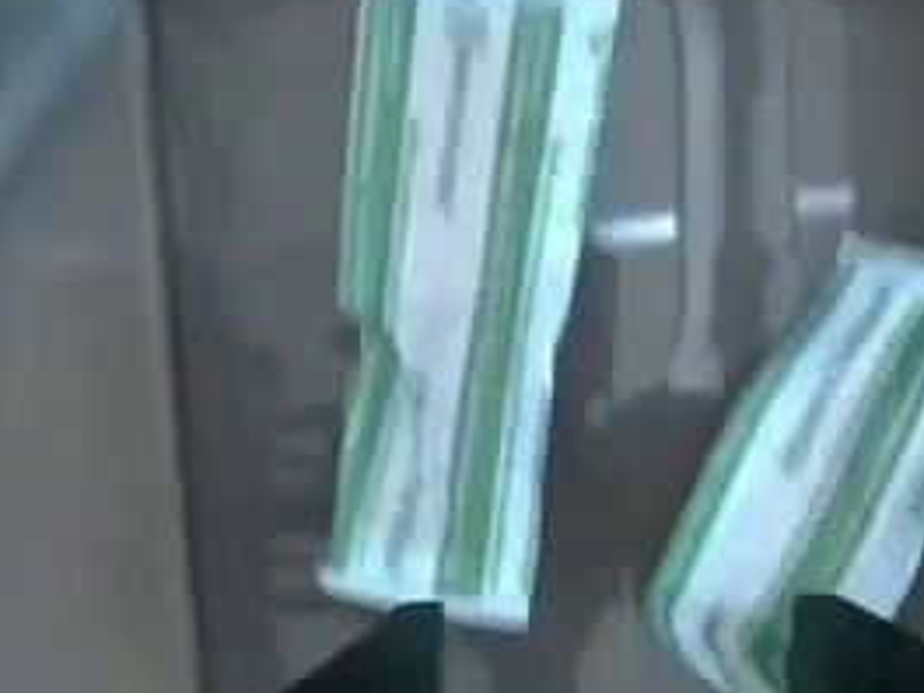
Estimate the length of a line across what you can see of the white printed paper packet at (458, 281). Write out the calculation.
Physical span ≈ 3.3 cm
Edges: (341, 264), (569, 298)
Span in the image = √((569 - 341)² + (298 - 264)²) = 231 px
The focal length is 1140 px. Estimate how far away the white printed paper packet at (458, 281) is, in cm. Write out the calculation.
Distance from the camera = focal length × physical span / span in the image = 1140 × 3.3 / 231 = 16.3 cm
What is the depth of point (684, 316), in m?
0.165
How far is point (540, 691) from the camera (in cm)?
17.5
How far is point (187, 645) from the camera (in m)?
0.174
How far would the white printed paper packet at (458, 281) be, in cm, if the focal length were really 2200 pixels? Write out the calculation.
Distance from the camera = focal length × physical span / span in the image = 2200 × 3.3 / 231 = 31.4 cm
